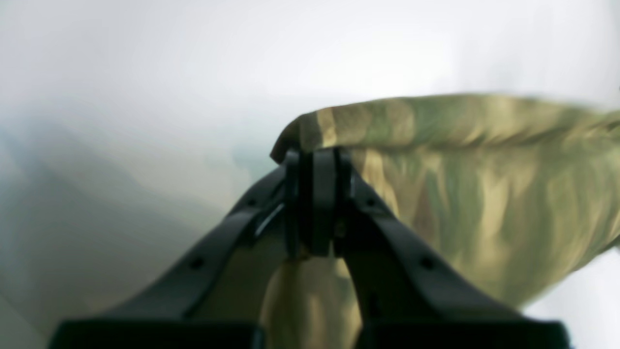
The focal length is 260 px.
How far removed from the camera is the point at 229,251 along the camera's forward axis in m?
0.065

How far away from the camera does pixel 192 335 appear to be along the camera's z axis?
3.8 centimetres

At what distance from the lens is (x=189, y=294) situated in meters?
0.054

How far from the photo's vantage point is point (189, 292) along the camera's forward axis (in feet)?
0.178
